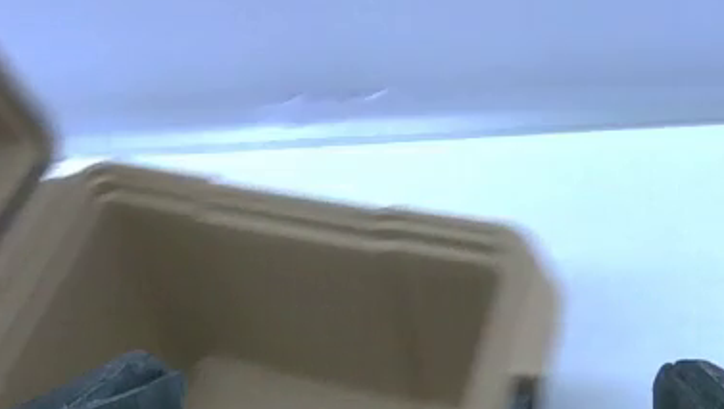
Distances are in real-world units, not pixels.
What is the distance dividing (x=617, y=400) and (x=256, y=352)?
0.717 feet

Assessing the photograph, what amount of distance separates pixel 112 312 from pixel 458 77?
0.982ft

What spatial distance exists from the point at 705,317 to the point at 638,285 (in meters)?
0.047

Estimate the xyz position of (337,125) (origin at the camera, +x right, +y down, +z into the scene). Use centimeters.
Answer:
(-1.8, -5.9, 65.4)

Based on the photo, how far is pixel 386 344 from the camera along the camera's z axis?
0.453 meters

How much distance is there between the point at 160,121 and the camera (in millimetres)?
676

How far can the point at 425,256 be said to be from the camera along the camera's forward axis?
377mm

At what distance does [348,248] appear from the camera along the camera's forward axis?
15.40 inches

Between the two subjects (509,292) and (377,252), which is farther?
(377,252)

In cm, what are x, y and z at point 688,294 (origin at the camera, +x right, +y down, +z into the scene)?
(21.1, 5.8, 52.1)

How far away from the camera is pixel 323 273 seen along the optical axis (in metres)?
0.414

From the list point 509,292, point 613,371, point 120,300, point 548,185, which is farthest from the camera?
point 548,185

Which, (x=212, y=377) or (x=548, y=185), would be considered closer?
(x=212, y=377)

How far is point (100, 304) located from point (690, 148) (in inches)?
16.41

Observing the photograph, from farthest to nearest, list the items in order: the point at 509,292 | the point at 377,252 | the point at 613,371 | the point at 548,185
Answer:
the point at 548,185 > the point at 613,371 > the point at 377,252 > the point at 509,292

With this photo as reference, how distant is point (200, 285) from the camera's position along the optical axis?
18.05 inches

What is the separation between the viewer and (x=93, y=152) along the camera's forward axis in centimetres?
68.2

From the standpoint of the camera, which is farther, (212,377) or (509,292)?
(212,377)

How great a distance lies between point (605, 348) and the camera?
506mm

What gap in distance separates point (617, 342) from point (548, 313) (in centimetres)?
18.3

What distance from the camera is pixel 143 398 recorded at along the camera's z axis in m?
0.136

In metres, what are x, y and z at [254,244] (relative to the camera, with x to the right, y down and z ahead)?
(-0.051, 0.020, 0.411)

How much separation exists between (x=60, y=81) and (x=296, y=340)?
0.304 meters
